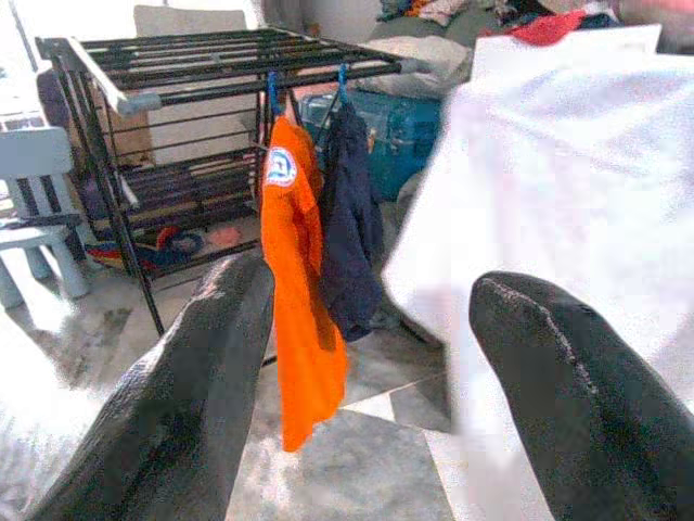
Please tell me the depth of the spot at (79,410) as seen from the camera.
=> ~45.1 inches.
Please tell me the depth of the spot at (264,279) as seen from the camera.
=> ~3.7 inches.
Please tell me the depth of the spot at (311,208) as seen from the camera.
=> ~28.1 inches.
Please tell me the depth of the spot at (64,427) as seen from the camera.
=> ~43.3 inches.
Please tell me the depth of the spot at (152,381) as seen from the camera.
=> ~2.4 inches.
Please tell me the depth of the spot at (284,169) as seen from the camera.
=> ~26.5 inches.
